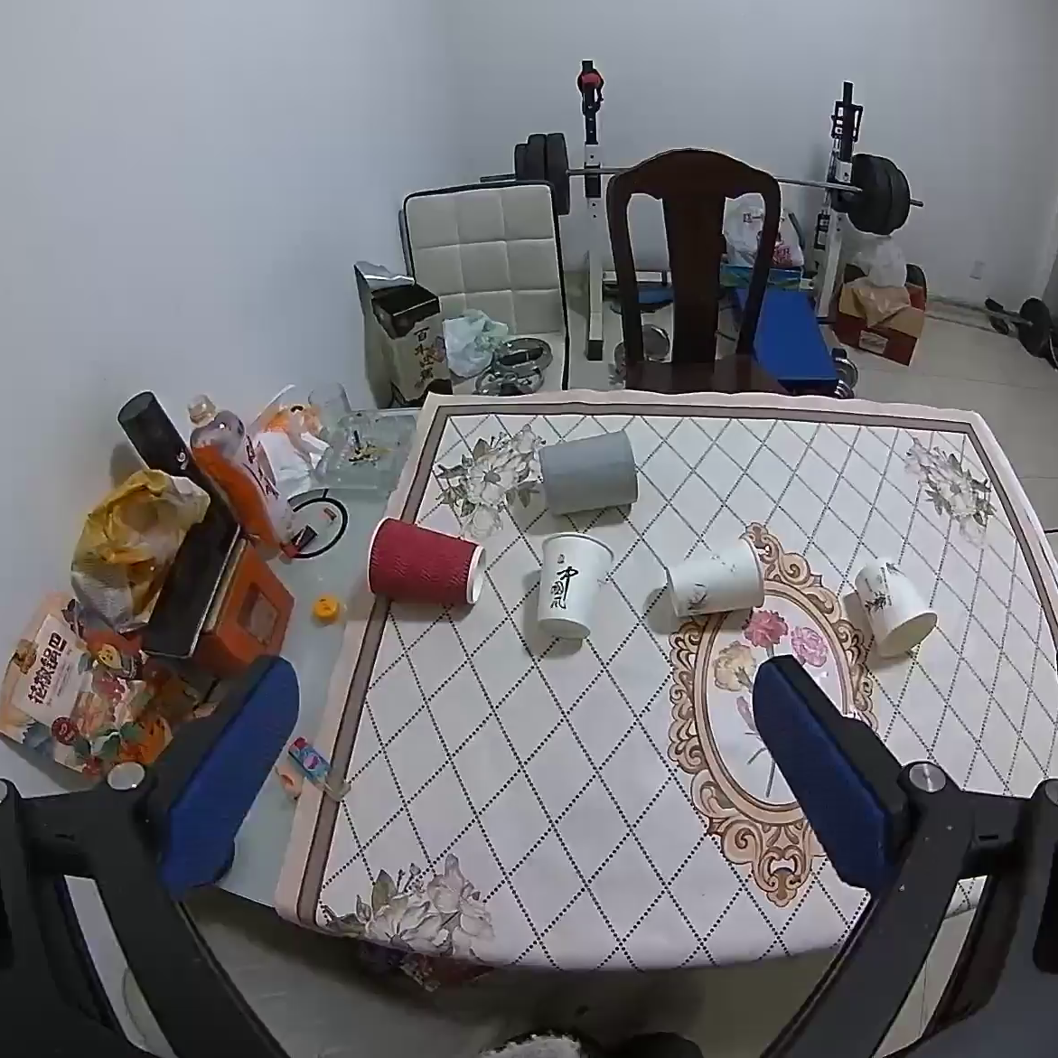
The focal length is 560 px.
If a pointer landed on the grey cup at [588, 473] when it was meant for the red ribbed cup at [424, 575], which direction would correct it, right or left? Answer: Left
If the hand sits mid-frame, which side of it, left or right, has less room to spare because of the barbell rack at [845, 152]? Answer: Right
